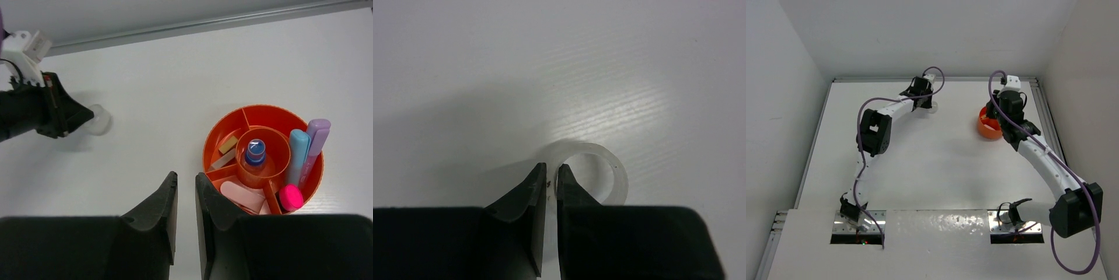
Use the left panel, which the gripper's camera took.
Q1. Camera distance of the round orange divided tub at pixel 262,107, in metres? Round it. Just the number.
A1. 0.31

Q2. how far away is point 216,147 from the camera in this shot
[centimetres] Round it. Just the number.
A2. 35

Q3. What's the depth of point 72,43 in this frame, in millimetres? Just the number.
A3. 566

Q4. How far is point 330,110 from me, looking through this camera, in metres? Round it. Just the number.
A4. 0.39

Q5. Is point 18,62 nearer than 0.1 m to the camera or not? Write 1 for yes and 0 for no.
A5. 0

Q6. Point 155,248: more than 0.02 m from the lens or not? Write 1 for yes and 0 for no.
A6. 1

